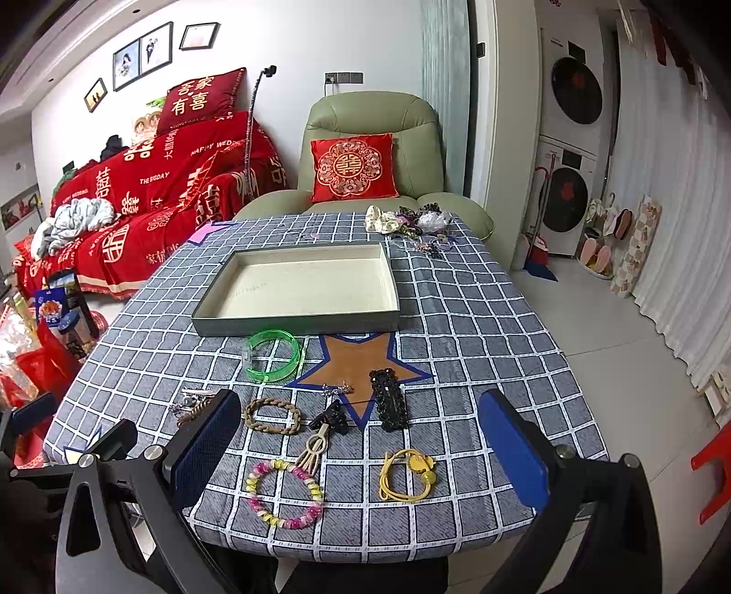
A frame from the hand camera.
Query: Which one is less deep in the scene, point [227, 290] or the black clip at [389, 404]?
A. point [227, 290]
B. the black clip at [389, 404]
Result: B
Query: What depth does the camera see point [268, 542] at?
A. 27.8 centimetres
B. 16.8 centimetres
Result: B
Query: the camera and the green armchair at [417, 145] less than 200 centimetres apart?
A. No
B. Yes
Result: B
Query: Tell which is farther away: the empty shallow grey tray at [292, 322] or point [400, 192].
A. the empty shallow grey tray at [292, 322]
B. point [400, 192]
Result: B
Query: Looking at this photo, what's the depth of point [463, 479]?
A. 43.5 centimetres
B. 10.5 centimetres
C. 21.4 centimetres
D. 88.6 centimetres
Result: C
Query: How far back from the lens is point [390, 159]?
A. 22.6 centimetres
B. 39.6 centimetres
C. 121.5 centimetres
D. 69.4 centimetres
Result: C
